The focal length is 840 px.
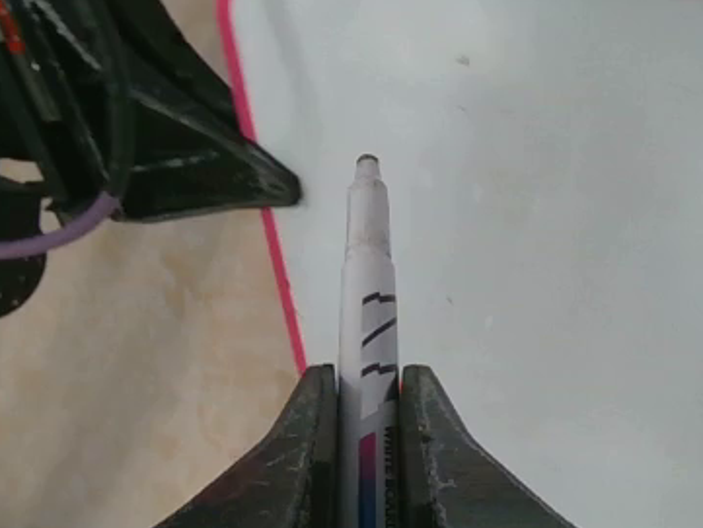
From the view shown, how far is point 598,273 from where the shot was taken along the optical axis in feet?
0.931

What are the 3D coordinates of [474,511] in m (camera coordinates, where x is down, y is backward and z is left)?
(0.024, -0.081, -0.012)

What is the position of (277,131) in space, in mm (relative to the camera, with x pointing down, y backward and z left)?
(-50, -323, 28)

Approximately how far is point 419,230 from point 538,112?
7.0cm

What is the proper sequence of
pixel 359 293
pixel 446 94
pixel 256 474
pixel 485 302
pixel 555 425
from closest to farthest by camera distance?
pixel 256 474
pixel 359 293
pixel 446 94
pixel 485 302
pixel 555 425

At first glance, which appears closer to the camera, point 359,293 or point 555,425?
point 359,293

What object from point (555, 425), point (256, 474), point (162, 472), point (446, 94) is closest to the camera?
point (256, 474)

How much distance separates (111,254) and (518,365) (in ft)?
1.134

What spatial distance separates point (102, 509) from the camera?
54.2 centimetres

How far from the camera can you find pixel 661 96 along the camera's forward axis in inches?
9.48

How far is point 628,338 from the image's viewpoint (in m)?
0.294

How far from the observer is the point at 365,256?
0.155 metres

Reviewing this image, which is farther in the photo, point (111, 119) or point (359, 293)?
point (111, 119)

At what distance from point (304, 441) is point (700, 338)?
0.220 metres

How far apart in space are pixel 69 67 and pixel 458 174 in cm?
15.6

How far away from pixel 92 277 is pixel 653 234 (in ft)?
1.383

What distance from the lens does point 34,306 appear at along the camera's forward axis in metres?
0.607

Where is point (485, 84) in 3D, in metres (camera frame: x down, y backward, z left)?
(-0.057, -0.267, -0.043)

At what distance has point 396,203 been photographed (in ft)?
1.033

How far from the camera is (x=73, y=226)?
0.324 meters

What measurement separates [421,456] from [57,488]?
52.1 centimetres

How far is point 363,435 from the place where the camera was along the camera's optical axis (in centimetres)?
10.9

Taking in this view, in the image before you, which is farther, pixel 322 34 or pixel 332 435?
pixel 322 34
